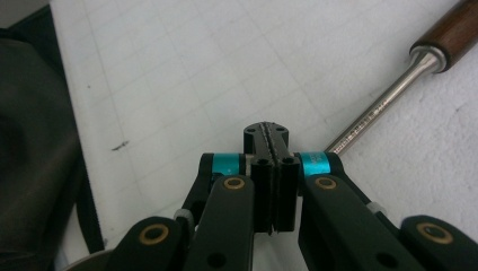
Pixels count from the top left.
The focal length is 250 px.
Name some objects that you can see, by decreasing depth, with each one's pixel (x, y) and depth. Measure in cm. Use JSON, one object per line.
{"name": "black fabric bag", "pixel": [42, 168], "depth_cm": 20.0}
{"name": "wooden handle chisel", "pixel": [456, 33], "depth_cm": 10.0}

